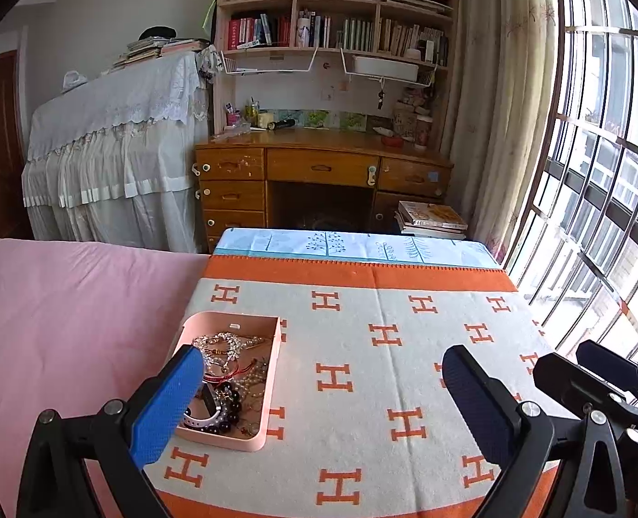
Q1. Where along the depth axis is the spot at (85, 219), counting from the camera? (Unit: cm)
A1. 119.5 centimeters

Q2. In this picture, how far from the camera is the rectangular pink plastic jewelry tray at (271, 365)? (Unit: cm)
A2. 31.8 centimeters

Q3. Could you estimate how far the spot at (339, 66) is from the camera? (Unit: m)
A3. 1.341 meters

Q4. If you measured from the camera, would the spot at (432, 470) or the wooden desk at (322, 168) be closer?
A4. The spot at (432, 470)

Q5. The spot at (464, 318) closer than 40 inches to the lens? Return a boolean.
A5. True

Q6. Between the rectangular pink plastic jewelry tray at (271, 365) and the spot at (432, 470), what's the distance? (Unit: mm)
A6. 234 millimeters

